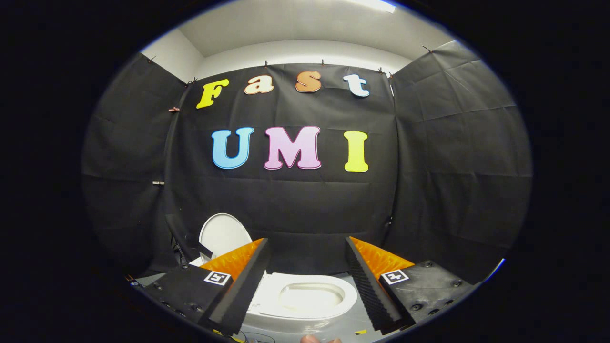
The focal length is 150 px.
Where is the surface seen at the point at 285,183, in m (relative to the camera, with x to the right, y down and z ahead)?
(-0.156, 0.073, 0.981)

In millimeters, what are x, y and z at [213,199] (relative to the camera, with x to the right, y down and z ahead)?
(-718, 220, 976)

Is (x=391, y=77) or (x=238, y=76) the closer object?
(x=391, y=77)

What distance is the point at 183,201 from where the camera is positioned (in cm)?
94.6

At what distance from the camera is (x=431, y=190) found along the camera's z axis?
66.7cm

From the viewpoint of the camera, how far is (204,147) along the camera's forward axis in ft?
3.192

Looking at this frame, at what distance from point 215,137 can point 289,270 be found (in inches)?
52.62

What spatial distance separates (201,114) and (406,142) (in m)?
1.624

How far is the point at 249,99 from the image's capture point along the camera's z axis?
3.230ft

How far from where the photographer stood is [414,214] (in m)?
0.771

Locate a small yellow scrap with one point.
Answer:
[360, 332]

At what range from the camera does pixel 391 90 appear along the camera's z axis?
3.089 feet

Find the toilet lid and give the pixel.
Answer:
(224,236)

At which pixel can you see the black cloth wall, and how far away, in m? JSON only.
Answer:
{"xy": [305, 209], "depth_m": 0.979}

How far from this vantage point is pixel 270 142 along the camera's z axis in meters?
0.982

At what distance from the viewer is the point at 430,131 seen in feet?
2.157

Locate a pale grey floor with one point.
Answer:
(334, 328)

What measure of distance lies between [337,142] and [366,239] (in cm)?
82.3

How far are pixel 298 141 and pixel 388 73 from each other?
3.715 feet
